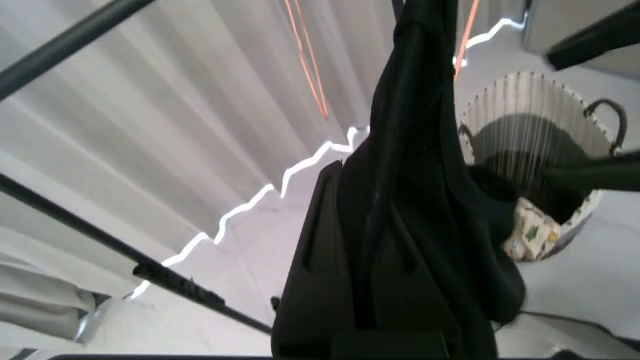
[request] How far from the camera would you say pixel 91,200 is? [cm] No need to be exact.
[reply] About 126cm
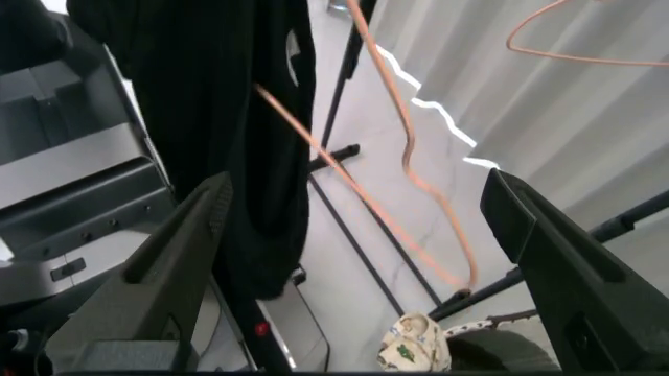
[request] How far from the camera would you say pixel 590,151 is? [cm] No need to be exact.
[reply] About 119cm
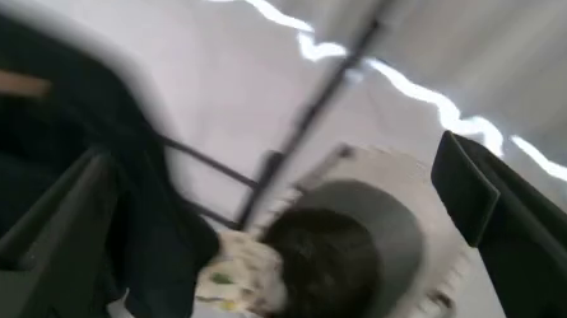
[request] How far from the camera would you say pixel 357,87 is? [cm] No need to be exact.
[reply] About 149cm
